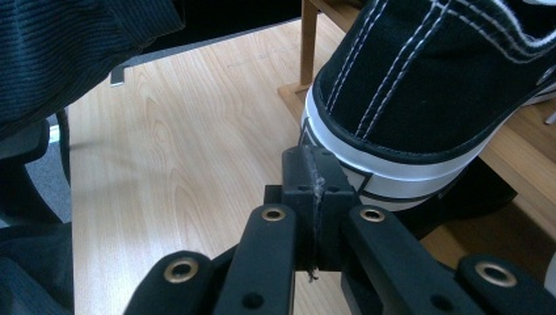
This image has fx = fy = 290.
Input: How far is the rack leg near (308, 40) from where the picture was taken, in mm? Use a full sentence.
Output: The distance between the lens and the rack leg near (308, 40) is 386 millimeters.
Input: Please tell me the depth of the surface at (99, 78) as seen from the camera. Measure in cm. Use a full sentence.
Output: The surface at (99, 78) is at a depth of 23 centimeters.
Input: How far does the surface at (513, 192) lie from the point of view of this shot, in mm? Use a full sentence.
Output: The camera sees the surface at (513, 192) at a depth of 311 millimeters.
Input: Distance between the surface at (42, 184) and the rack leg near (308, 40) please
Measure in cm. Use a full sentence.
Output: The Euclidean distance from the surface at (42, 184) to the rack leg near (308, 40) measures 115 centimeters.
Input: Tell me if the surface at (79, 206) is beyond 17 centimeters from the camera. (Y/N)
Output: Y.
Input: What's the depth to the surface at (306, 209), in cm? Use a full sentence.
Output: The depth of the surface at (306, 209) is 8 centimeters.
